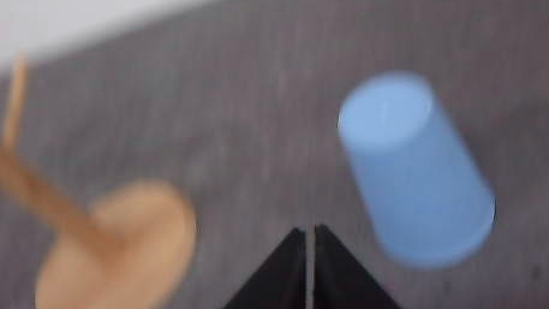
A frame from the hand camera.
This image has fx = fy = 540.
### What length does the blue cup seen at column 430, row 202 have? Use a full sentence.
The length of the blue cup seen at column 430, row 202 is about 12.8 centimetres.

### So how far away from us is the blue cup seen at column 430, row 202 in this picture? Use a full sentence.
From the viewpoint of this photo, the blue cup seen at column 430, row 202 is 31.7 centimetres away.

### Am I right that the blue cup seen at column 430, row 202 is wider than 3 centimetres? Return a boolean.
True

